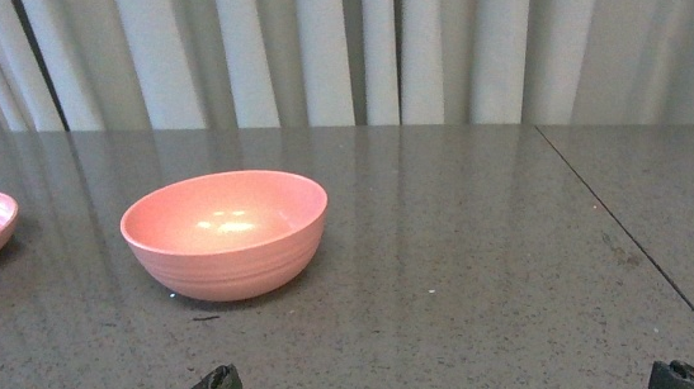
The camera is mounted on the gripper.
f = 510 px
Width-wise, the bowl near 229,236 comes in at 11.9cm.
